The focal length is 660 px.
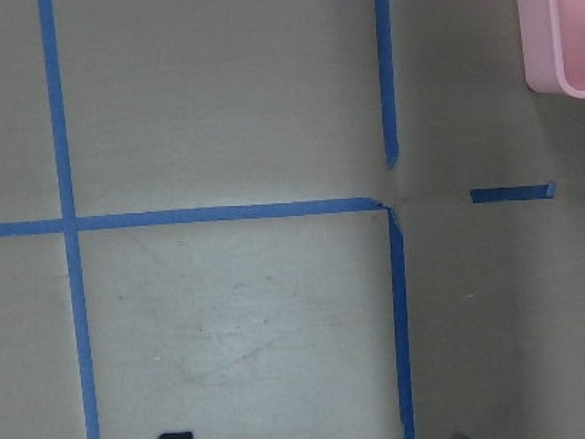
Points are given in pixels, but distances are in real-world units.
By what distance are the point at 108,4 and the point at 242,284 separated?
0.733 ft

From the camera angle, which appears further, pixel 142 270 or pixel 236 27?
pixel 142 270

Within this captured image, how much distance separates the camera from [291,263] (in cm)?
49.3

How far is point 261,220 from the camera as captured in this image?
0.491 meters

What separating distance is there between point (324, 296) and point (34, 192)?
0.745 feet

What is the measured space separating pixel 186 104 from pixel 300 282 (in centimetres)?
15.4

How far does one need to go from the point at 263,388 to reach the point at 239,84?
22.8 cm

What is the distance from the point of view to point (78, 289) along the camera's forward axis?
0.511 m

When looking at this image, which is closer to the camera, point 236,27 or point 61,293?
point 236,27

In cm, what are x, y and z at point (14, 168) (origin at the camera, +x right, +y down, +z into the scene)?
(-20.3, -3.8, 50.3)

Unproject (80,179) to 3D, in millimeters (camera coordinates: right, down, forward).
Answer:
(-155, -29, 500)

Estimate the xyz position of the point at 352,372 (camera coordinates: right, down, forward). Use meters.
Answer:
(0.046, 0.116, 0.499)

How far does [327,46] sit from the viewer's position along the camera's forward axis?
18.47 inches

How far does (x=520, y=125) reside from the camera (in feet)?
1.520

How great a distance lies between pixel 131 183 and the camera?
496mm

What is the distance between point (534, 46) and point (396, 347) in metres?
0.237

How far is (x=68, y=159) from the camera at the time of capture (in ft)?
1.635

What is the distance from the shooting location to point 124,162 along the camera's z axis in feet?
1.624

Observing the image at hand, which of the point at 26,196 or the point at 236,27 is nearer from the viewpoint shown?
the point at 236,27

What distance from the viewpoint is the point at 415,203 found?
0.478 metres

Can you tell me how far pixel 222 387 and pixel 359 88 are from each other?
0.247 m
